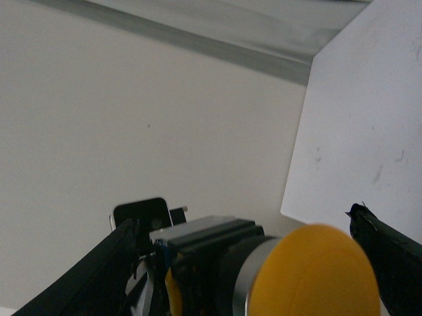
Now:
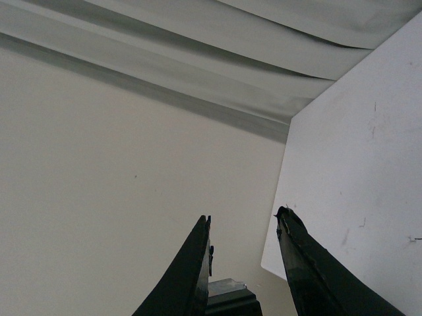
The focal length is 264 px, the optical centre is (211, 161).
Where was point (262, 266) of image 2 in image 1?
[282, 213]
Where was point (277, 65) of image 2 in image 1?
out of view
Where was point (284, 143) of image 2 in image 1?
[305, 85]
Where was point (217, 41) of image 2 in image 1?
out of view
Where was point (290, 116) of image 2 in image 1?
[312, 55]
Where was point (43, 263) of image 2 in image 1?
[66, 214]
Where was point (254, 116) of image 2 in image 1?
[271, 56]
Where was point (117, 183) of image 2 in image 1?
[130, 133]
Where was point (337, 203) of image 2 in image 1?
[369, 139]
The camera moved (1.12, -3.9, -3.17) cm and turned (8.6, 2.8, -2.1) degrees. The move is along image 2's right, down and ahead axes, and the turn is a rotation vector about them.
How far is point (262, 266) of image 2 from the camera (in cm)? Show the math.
Match in image 1: (282, 213)
Lens distortion: small
Corrected for the turn = (282, 213) rotated by (-8.6, -2.8, 2.1) degrees = (268, 257)
Shift in y = 257 - 266 = -9 px, too small to triangulate
Depth ≈ 76.7 cm
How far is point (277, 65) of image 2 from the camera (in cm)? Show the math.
Match in image 1: out of view, so can't triangulate
Depth ≈ 59.2 cm
